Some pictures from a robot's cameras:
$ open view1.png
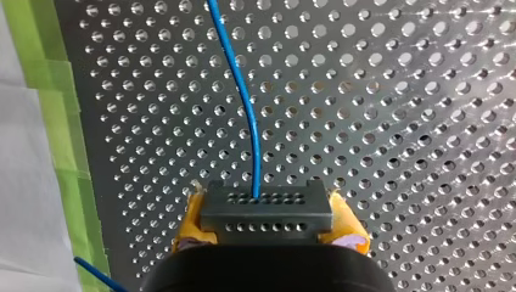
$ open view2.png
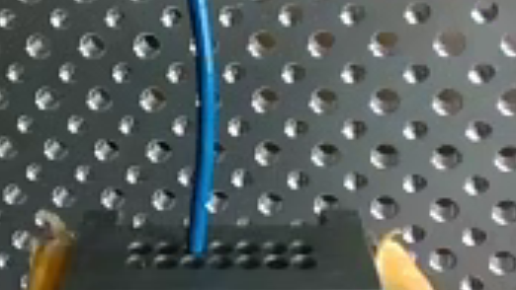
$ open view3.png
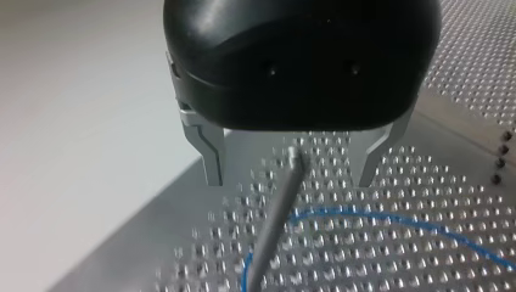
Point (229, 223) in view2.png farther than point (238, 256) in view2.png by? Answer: Just about 20.8 cm.
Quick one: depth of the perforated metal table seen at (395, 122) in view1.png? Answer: That's 27.8 cm.
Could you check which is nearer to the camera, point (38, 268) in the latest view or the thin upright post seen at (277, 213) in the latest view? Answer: Should be the thin upright post seen at (277, 213) in the latest view.
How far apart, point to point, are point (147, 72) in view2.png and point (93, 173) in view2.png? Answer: 4.7 cm or so.
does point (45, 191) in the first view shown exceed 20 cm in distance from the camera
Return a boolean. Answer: True
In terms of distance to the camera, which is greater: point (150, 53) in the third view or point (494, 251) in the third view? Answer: It would be point (150, 53) in the third view.
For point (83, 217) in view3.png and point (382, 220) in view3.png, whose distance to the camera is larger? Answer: Point (382, 220) in view3.png is more distant.
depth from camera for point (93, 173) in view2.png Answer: Around 33.0 cm.
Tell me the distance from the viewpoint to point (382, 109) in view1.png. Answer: Maybe 27.5 cm.
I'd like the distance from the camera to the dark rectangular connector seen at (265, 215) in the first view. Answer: Roughly 11.5 cm from the viewpoint.
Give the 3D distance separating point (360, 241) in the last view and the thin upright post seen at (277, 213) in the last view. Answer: I get 16.9 cm.
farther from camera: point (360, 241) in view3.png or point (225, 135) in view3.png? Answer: Point (225, 135) in view3.png is farther.
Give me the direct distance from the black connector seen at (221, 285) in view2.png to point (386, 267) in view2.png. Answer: Straight line: 2.6 cm.
